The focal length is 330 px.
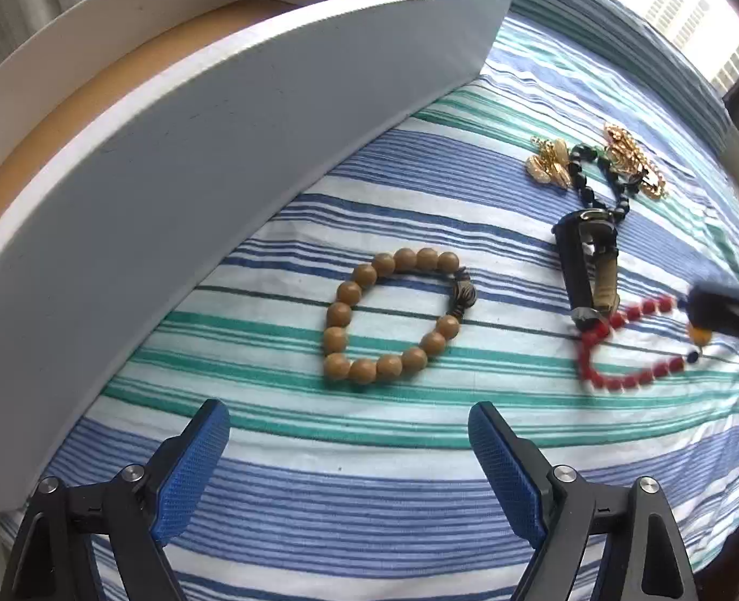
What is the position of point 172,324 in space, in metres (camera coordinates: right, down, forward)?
(-0.092, 0.011, 0.135)

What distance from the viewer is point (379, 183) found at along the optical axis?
0.177 metres

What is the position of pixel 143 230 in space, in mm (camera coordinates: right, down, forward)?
(-75, -24, 90)

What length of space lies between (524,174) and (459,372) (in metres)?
0.146

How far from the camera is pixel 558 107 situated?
0.243 metres

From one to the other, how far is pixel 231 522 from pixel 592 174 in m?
0.339

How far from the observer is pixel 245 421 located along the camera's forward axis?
0.418 ft

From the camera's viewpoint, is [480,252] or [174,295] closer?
[174,295]

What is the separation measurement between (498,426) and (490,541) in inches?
3.36

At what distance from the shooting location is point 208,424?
0.090 metres

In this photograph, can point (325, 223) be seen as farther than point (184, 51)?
No

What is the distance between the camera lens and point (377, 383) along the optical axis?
0.466ft

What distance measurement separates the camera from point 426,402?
0.466 feet

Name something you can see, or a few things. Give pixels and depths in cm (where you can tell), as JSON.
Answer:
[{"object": "red bead bracelet", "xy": [624, 346]}, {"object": "blue-green striped bedsheet", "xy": [350, 496], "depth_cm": 12.3}, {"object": "tan wooden-bead bracelet", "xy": [393, 317]}]

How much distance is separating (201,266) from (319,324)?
0.061 metres

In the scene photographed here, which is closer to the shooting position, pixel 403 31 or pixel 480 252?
pixel 403 31

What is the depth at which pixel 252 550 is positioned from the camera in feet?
0.351

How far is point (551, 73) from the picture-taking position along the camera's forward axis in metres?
0.270
